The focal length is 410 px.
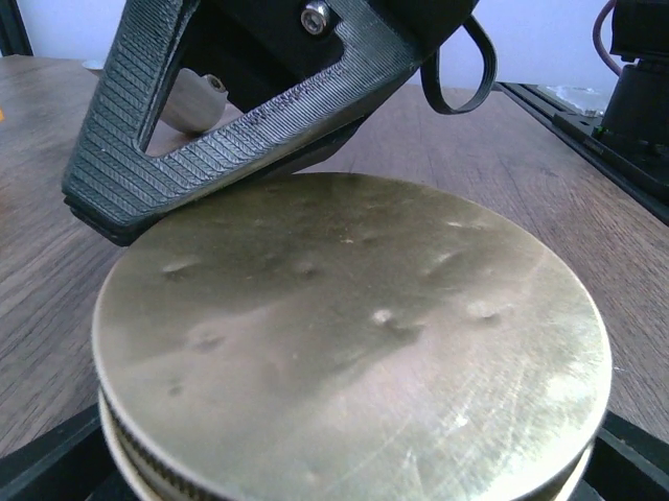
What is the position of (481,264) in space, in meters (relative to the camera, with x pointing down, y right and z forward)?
(0.002, 0.027, 0.077)

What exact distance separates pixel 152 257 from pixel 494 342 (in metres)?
0.06

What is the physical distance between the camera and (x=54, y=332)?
0.487 ft

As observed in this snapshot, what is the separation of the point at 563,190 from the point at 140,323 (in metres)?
0.30

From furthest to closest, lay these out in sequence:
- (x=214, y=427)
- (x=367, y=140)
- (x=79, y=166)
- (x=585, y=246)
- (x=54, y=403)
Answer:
(x=367, y=140) > (x=585, y=246) > (x=54, y=403) > (x=79, y=166) > (x=214, y=427)

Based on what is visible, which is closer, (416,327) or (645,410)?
(416,327)

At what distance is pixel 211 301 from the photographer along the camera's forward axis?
0.216 ft

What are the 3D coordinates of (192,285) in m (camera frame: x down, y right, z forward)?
(0.005, -0.024, 0.069)

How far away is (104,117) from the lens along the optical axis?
0.257 ft

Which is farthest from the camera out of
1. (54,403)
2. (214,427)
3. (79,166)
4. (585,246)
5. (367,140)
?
(367,140)

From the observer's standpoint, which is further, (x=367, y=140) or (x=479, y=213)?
(x=367, y=140)

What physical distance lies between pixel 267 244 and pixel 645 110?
371 mm

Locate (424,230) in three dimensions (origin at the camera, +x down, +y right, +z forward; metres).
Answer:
(-0.005, 0.018, 0.086)

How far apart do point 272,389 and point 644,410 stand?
0.14 meters

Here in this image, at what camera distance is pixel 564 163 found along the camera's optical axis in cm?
33.3

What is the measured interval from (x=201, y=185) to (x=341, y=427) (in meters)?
0.06

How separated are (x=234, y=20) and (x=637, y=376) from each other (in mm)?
172

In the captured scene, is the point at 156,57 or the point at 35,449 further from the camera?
the point at 156,57

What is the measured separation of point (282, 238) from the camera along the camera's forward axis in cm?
8.1

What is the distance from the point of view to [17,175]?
0.26 metres

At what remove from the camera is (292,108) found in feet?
0.29

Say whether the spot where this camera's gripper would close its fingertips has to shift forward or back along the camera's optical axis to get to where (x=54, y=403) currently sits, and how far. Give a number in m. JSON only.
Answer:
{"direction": "forward", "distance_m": 0.029}

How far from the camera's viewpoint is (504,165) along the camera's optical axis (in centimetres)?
32.0

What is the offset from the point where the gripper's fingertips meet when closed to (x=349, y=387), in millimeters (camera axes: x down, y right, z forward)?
(-17, 1, -41)

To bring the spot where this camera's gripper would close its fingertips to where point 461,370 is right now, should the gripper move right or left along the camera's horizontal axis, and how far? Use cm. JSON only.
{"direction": "right", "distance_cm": 1.7}

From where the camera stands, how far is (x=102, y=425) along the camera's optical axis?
6.3 cm

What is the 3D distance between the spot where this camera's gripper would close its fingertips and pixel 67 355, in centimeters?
10.5
